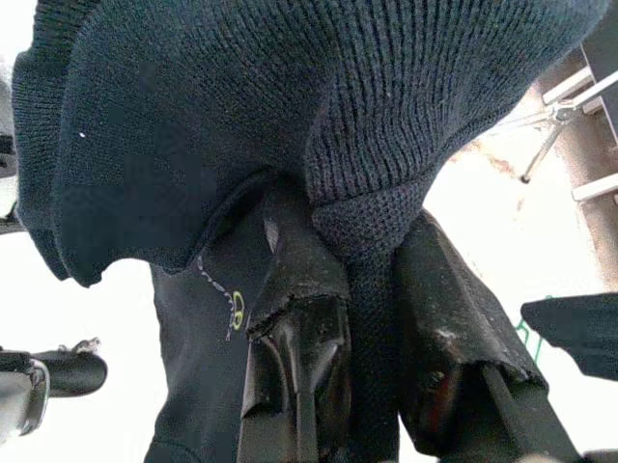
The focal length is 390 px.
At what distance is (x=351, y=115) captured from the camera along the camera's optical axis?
6.0cm

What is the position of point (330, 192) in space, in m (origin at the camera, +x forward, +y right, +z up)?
(0.065, 0.003, 0.006)

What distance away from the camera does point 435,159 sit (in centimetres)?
6.6

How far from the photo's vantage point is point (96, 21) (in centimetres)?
8.1

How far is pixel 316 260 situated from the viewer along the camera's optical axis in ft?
0.206

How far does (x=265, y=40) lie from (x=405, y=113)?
25mm

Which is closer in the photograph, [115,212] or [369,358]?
[369,358]

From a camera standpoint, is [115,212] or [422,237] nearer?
[422,237]

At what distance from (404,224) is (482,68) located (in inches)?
1.07

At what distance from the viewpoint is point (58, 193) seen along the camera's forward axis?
0.122 m

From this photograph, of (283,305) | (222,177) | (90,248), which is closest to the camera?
(283,305)

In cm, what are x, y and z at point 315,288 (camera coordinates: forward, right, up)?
(5.9, 0.1, -0.9)

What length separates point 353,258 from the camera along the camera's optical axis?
0.066 metres

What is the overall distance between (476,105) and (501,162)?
1.197 m

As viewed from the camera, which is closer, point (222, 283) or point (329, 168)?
point (329, 168)

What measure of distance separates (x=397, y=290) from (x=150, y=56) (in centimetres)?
6.5

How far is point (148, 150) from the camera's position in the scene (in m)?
0.111

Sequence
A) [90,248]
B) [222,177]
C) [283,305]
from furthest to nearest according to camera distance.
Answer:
[90,248] > [222,177] > [283,305]

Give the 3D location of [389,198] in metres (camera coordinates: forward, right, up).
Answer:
(0.064, 0.013, 0.005)

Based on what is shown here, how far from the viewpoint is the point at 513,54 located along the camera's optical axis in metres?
0.061

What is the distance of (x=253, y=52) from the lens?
6.3 centimetres

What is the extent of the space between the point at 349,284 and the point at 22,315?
74.3 centimetres

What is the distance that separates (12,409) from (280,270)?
1.562 feet
